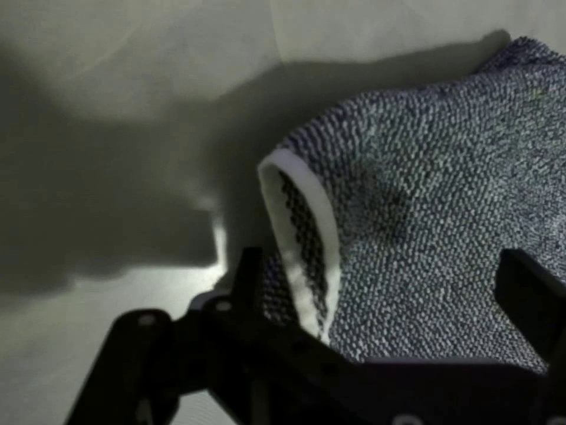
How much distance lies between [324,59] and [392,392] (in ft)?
0.48

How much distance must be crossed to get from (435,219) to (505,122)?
2.21 inches

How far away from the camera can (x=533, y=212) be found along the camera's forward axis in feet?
0.74

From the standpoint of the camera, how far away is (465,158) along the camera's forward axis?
186 mm

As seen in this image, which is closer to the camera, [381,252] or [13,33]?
[13,33]

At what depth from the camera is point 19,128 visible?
13.7 centimetres

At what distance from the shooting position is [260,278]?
0.447 feet

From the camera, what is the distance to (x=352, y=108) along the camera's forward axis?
0.15 meters

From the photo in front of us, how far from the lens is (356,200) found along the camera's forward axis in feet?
0.53

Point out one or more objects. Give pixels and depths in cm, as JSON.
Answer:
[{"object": "towel", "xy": [456, 195], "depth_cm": 19.0}]

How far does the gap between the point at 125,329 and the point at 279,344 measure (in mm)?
39

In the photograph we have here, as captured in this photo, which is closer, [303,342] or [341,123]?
[303,342]

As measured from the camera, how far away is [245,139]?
173 millimetres

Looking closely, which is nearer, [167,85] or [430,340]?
[167,85]

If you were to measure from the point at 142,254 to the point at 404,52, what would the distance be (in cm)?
14.9

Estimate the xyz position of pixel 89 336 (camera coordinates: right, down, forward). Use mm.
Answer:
(-69, 44, 158)

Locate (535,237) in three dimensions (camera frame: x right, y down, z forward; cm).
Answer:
(13.8, 1.4, 23.1)

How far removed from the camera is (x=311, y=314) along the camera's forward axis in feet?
0.50
